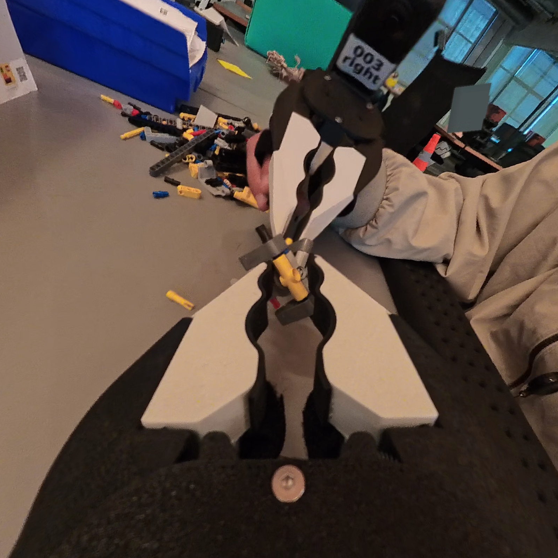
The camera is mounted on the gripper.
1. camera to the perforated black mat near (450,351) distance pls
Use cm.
~26.8 cm
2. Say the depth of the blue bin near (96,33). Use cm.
~36.8 cm
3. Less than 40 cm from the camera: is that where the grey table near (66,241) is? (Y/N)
Y
